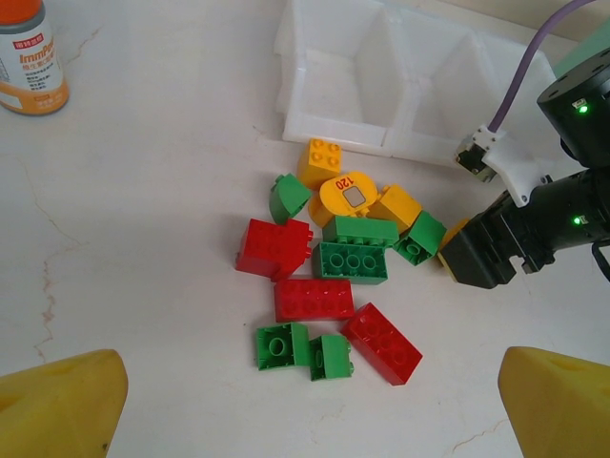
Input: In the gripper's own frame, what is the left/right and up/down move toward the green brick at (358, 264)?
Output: 1.7 in to the right, then 4.0 in down
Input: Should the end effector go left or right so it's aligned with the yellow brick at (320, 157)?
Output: right
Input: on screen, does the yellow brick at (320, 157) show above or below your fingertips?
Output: above
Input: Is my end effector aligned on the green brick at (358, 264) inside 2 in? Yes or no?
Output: no
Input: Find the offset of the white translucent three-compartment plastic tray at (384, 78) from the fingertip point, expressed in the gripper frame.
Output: 3.2 in to the right, then 1.7 in up, then 14.4 in forward
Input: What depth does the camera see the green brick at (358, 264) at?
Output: 13.1 in
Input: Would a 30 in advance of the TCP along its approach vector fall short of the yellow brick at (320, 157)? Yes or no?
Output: no
